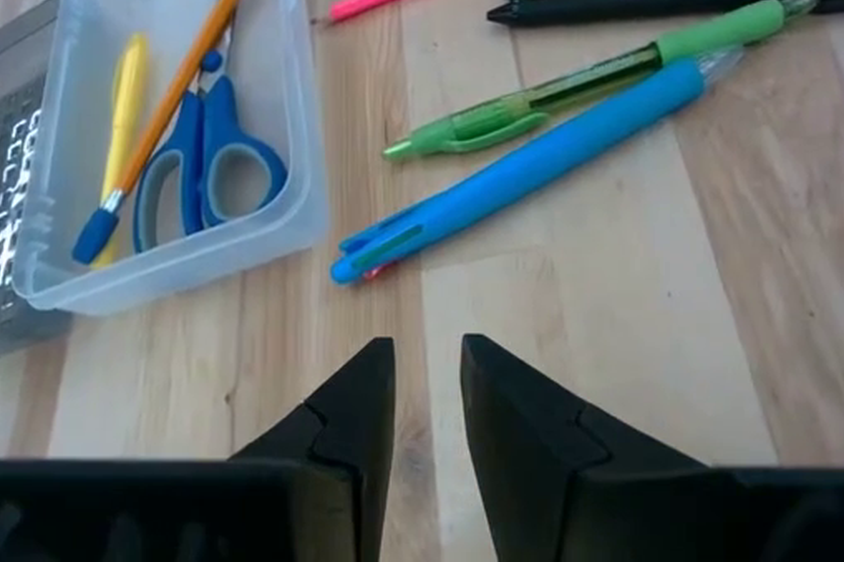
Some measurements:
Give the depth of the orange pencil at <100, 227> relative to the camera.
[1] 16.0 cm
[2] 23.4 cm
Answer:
[2] 23.4 cm
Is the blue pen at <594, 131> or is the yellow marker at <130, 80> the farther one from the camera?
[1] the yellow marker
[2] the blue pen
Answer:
[1] the yellow marker
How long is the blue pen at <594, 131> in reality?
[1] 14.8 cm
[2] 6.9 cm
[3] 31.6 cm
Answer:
[1] 14.8 cm
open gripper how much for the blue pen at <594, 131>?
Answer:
1.4 cm
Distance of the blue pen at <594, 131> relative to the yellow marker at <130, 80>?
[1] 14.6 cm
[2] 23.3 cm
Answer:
[2] 23.3 cm
